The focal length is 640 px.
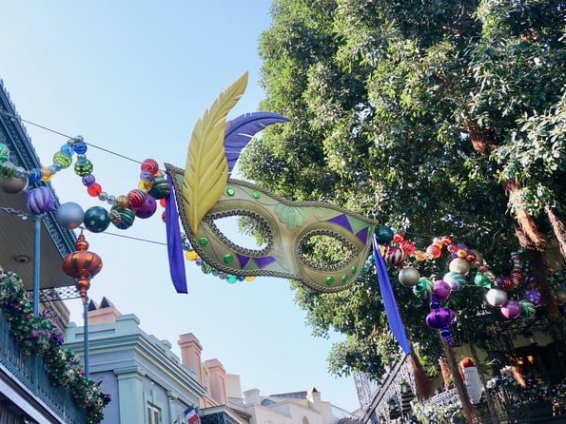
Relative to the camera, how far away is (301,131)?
15.9 meters

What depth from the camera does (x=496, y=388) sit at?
17.7m

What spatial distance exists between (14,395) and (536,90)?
8796mm

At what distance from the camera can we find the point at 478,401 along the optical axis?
16.2m

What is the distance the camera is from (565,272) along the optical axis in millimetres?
14189

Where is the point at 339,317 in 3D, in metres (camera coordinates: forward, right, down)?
(15.97, 1.37, 2.58)

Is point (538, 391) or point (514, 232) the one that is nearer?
point (514, 232)

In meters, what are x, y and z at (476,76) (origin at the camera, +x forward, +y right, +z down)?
(10.84, 3.18, -2.24)

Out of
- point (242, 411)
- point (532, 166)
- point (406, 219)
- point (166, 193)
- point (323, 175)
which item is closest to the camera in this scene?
point (166, 193)

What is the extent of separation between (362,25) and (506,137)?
4.39 m

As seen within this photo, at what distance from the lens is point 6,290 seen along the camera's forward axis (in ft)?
24.4

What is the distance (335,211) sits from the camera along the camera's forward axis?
9.05 metres

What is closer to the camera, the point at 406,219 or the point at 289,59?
the point at 406,219

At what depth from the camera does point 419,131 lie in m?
12.2

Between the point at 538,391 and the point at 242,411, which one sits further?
the point at 242,411

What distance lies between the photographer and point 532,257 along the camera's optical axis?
11.7 meters

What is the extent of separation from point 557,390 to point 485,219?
22.2 feet

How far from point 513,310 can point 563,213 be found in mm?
2268

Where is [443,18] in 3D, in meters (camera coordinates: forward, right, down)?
(12.52, 3.06, -3.70)

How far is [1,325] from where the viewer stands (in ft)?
24.6

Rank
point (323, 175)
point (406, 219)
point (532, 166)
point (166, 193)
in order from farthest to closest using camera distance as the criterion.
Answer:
point (323, 175), point (406, 219), point (532, 166), point (166, 193)

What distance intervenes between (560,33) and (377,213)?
4545 millimetres

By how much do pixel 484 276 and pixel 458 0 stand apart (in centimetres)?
532
